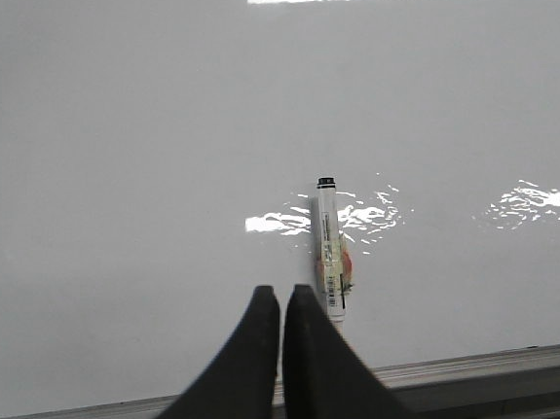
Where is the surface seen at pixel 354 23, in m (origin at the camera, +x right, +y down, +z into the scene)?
(0.069, -0.171, 0.434)

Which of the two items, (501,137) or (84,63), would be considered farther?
(501,137)

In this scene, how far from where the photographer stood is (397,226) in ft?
1.39

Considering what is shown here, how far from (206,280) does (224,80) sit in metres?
0.17

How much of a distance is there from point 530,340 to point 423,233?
13.2 centimetres

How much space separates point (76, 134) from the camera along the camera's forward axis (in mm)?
396

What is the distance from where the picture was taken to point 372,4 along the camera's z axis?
43.8 centimetres

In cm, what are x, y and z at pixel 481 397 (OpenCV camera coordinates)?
(18.5, 17.2, 45.5)

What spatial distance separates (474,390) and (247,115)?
0.32 meters

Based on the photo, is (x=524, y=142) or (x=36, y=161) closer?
(x=36, y=161)

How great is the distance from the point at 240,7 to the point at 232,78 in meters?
0.07

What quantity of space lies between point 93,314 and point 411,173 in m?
0.29

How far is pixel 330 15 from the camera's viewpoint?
1.419 ft

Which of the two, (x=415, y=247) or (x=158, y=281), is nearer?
(x=158, y=281)

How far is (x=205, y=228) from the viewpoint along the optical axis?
40.2 cm

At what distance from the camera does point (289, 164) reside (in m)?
0.42

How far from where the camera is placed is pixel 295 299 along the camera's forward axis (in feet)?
0.36

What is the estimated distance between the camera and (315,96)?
1.393ft

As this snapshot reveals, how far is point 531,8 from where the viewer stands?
453mm

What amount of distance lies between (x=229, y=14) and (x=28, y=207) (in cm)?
23.4

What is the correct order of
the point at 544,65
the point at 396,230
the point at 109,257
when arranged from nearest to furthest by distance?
the point at 109,257
the point at 396,230
the point at 544,65

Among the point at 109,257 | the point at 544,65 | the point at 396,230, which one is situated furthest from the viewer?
the point at 544,65

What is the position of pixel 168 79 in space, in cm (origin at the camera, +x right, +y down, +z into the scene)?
(-9.6, -11.2, 41.0)
